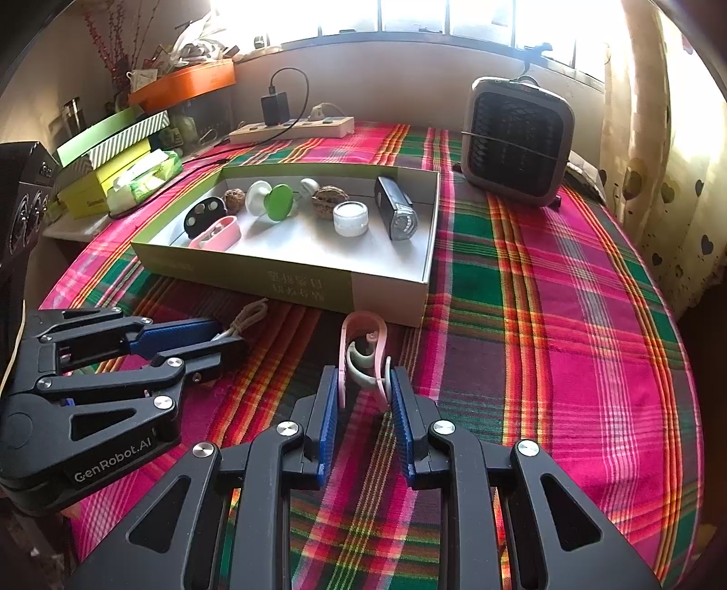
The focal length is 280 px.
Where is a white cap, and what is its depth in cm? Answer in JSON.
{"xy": [349, 213], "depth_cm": 20.3}
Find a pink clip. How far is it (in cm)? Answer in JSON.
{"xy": [223, 232], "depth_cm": 20.0}
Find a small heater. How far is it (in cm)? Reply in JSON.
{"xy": [518, 125], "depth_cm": 19.8}
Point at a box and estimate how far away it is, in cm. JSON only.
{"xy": [276, 269], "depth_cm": 14.7}
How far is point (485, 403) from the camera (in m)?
0.125
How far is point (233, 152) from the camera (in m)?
0.427
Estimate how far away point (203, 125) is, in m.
0.480
